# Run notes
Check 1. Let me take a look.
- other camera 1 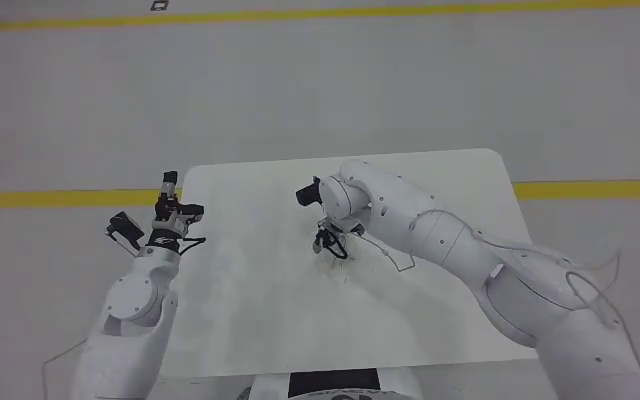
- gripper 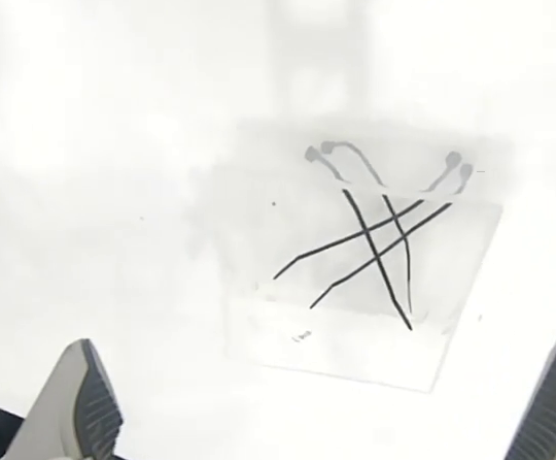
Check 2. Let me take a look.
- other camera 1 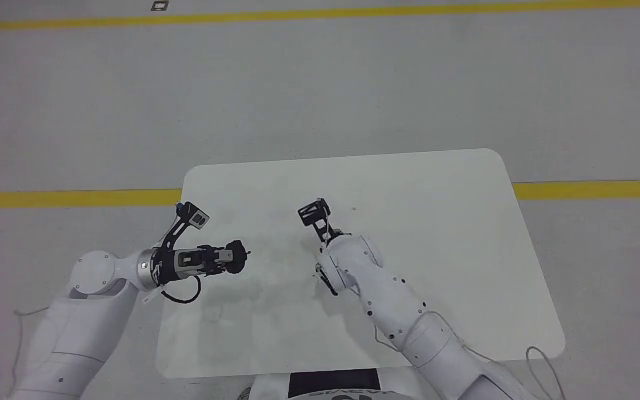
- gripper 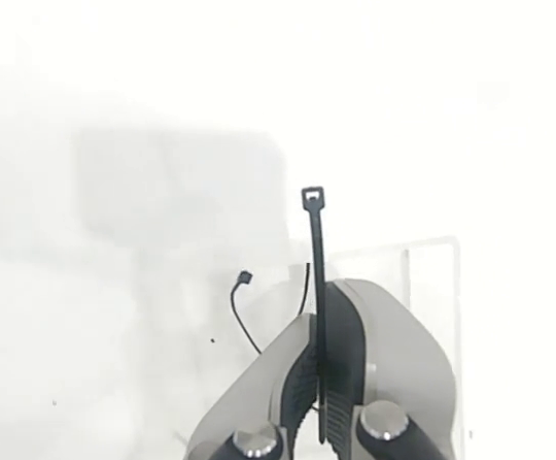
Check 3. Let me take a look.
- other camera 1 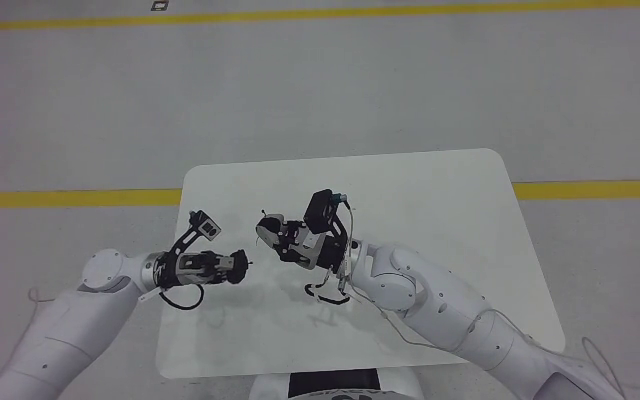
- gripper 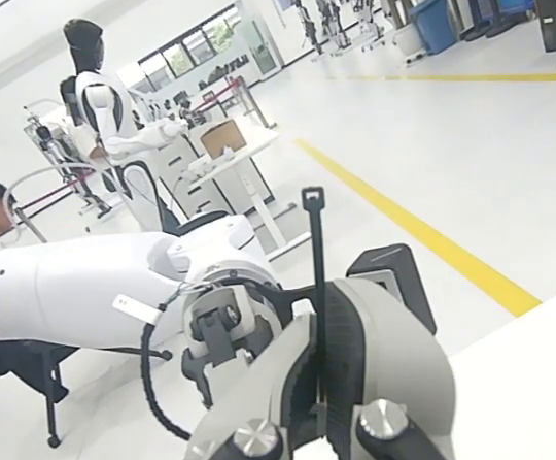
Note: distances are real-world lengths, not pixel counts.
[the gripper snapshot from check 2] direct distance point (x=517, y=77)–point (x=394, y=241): 7 cm
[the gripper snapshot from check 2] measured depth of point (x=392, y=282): 17 cm
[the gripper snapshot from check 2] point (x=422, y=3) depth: 16 cm
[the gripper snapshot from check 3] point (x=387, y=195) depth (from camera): 277 cm
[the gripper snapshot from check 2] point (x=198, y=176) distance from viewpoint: 17 cm
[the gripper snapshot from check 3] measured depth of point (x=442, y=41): 509 cm
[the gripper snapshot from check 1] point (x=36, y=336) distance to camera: 28 cm
